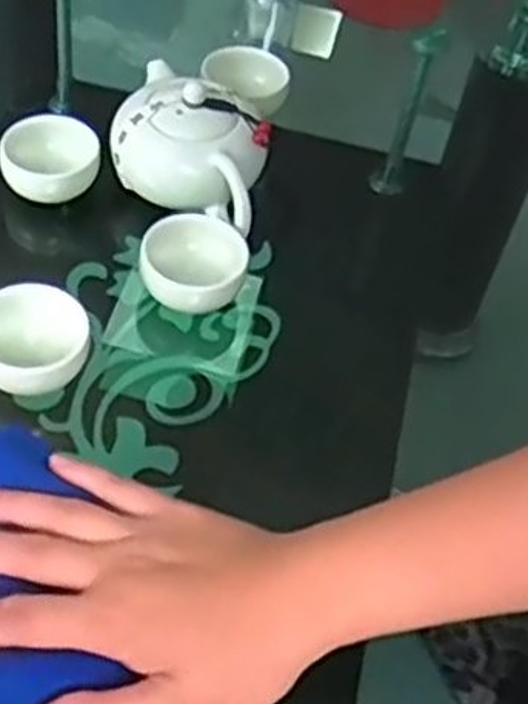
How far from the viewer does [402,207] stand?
1.00 m

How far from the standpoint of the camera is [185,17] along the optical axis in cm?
159.8

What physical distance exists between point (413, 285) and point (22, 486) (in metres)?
0.71

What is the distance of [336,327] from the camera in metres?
1.11

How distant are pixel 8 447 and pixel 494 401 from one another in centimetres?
142.1

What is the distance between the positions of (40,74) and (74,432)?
480mm

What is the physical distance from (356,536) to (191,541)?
0.07 m

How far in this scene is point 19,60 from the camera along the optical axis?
0.96 m

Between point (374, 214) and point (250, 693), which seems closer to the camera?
point (250, 693)

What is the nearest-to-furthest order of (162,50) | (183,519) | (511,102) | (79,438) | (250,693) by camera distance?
(250,693), (183,519), (79,438), (511,102), (162,50)

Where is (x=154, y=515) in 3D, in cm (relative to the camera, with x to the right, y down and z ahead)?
(-4.7, 6.9, 41.5)

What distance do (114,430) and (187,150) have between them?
214mm

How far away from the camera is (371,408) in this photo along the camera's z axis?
1.17 metres

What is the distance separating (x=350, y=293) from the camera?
108.5 cm

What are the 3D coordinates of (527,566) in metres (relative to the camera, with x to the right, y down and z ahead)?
(0.096, 0.078, 0.375)

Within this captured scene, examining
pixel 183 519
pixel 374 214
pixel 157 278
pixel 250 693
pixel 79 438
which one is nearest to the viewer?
pixel 250 693

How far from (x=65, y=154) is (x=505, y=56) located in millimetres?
450

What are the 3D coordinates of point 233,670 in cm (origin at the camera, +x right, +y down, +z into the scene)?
(-1.2, 11.7, 36.7)

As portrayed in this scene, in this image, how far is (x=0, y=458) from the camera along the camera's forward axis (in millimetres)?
429

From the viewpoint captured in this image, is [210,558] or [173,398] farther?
[173,398]

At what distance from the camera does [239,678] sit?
0.37 m

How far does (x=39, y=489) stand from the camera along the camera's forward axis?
16.78 inches
